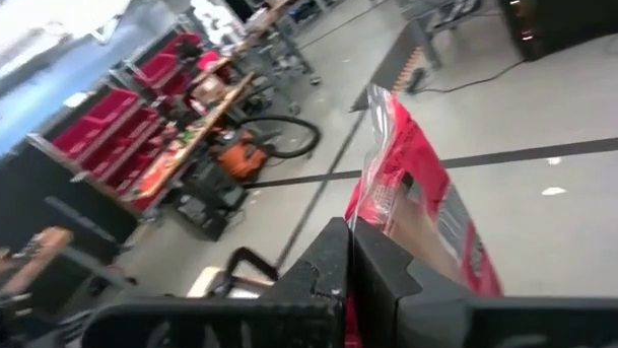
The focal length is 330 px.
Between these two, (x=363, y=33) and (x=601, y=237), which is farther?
(x=363, y=33)

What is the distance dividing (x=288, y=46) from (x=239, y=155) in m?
1.618

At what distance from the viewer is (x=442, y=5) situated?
88.31 inches

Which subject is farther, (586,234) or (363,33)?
(363,33)

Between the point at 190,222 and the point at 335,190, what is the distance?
4.479 feet

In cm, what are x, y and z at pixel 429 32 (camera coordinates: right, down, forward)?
(90.9, -106.2, 245.2)

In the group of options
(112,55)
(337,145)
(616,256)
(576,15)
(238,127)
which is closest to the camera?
(616,256)

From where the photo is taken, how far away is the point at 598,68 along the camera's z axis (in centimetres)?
159.4

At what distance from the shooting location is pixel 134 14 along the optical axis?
4.268 metres

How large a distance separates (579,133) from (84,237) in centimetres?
454.8

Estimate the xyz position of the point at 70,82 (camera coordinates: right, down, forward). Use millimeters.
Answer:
(-2776, -1064, 3793)

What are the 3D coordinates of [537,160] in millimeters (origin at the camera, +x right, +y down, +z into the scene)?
(1029, -60, 1462)

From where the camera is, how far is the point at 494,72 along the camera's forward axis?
207.2 cm

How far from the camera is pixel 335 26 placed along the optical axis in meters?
5.113

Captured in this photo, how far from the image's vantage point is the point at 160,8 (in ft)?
14.631

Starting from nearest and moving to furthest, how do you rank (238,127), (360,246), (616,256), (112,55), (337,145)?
1. (360,246)
2. (616,256)
3. (337,145)
4. (238,127)
5. (112,55)

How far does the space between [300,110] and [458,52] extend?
1.824 metres

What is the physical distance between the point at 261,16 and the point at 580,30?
112.98 inches

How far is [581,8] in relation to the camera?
1696 mm

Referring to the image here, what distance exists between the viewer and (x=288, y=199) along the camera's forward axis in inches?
104.70

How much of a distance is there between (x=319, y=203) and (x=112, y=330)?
2.333 metres

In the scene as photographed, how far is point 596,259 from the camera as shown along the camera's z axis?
106.5 centimetres

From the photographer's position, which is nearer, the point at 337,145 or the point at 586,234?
the point at 586,234
